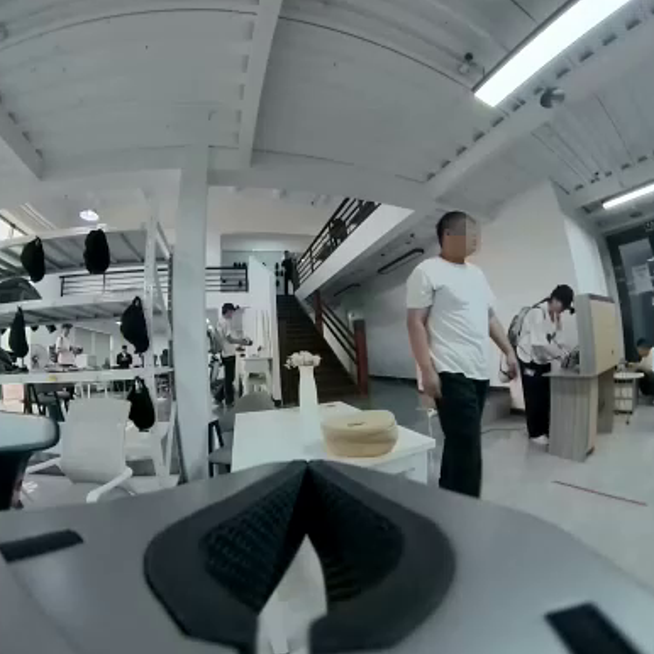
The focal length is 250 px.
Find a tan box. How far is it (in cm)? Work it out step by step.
Position in the image: (360, 431)
Endpoints: (322, 433), (397, 433)
Apparent span = 397 - 322 = 75 px
Actual span ≈ 20.7 cm
Depth = focal length * actual span / apparent span = 250 * 20.7 / 75 = 69.0 cm
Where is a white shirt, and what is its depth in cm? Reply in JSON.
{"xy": [456, 354], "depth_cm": 113.9}
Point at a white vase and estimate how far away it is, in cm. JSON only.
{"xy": [305, 378], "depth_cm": 126.5}
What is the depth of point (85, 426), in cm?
98.9
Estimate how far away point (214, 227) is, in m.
6.418
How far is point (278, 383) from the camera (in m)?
3.721
